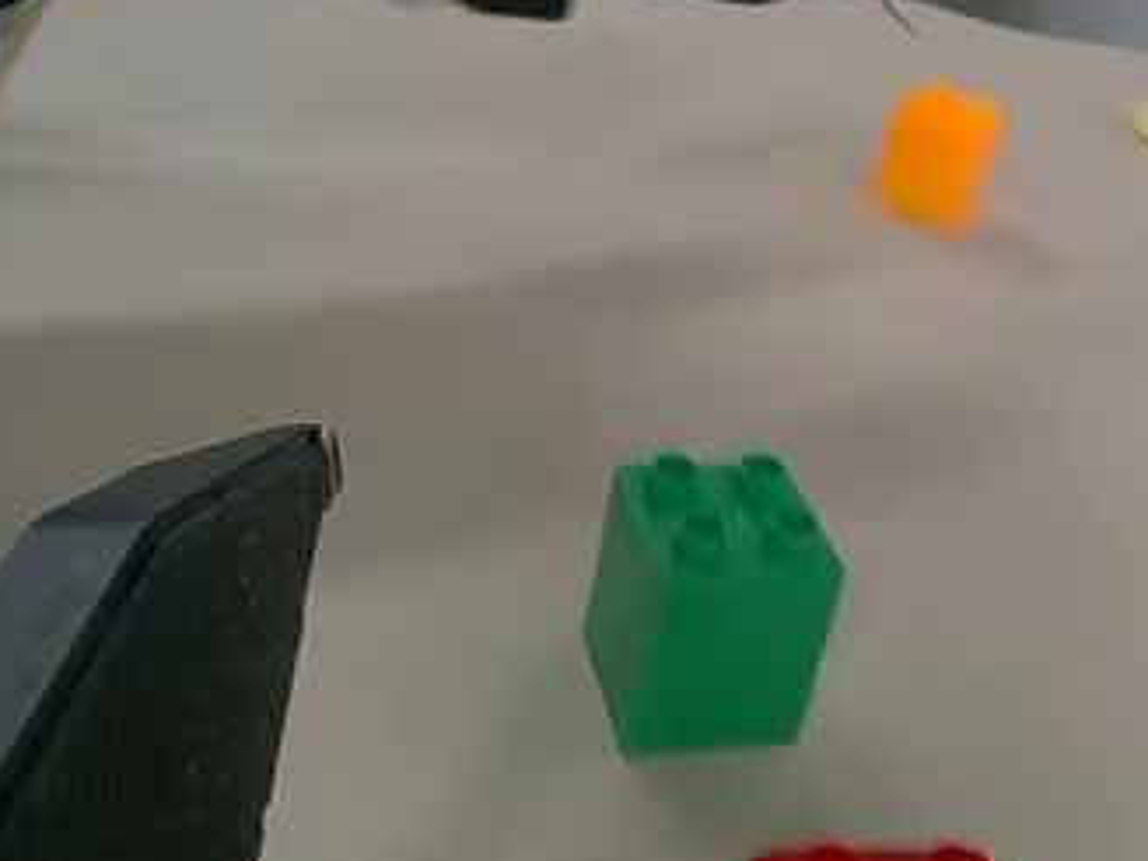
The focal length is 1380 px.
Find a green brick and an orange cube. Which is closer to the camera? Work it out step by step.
Green brick: at (719, 579), depth ≈ 21.9 cm
Orange cube: at (946, 141), depth ≈ 48.1 cm
Compare the depths: 21.9 < 48.1
Answer: green brick
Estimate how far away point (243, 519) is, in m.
0.085
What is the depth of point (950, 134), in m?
0.482
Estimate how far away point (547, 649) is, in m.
0.250
